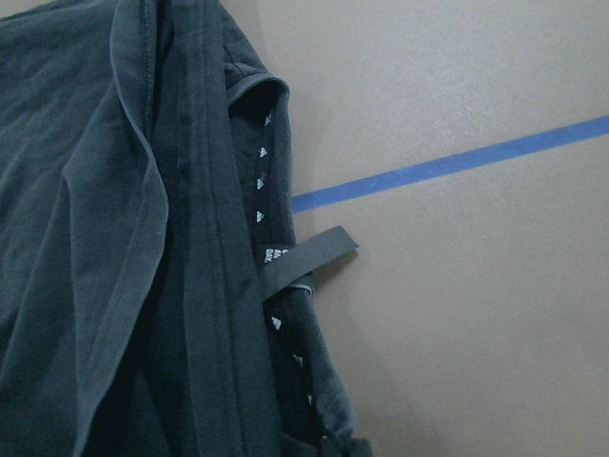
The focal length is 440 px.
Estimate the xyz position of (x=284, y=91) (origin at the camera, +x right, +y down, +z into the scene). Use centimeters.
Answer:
(-1.1, -7.2, 23.4)

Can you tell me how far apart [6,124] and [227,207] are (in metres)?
0.184

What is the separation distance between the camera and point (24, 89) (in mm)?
295

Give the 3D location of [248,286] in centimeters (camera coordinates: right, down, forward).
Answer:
(-2.5, 2.6, 19.2)

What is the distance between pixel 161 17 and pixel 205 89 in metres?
0.062

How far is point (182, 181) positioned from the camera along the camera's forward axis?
225 millimetres

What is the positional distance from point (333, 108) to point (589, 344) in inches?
6.78

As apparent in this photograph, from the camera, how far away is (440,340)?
19.3cm

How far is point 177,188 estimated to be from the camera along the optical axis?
225 millimetres

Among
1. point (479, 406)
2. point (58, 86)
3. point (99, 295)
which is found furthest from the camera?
point (58, 86)

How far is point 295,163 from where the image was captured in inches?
9.69

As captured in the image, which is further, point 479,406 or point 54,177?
point 54,177

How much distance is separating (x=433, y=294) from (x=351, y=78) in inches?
5.41

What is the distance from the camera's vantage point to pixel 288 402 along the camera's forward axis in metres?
0.178

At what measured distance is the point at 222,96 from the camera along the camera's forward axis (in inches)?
9.43

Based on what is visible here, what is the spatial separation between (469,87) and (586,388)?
159 mm

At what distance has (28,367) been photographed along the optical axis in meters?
0.212

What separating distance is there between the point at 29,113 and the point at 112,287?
6.06 inches

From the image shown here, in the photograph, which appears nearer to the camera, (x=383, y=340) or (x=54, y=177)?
(x=383, y=340)

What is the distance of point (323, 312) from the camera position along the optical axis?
0.207m

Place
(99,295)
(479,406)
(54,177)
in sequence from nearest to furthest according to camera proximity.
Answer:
(479,406) < (99,295) < (54,177)

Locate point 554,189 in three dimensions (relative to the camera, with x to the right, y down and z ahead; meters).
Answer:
(0.119, -0.018, 0.210)

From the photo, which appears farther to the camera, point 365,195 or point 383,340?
point 365,195
